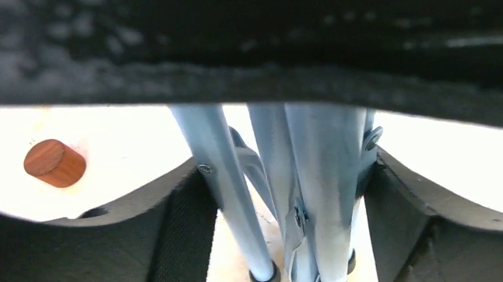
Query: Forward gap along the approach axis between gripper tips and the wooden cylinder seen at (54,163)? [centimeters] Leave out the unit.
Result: 4.1
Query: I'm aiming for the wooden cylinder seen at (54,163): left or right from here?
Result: left
